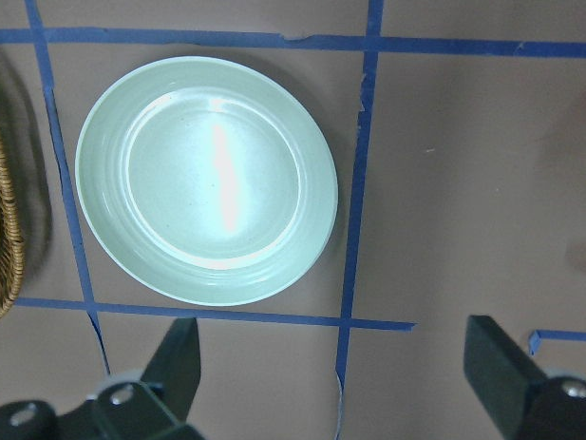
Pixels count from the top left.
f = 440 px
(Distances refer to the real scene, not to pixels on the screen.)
Euclidean the point at <542, 249>–the point at <326, 127>: 20.2 cm.
Euclidean the point at <136, 274>–the point at <24, 98>: 15.9 cm.
Euclidean the point at <393, 310>–the point at <135, 258>: 22.6 cm.
the point at <24, 98> distance from lens: 33.9 cm.
camera-to-point at <542, 249> distance: 35.7 cm.
depth reading for the point at <266, 95>: 30.7 cm.
lens-to-point at <135, 258> distance: 36.9 cm.
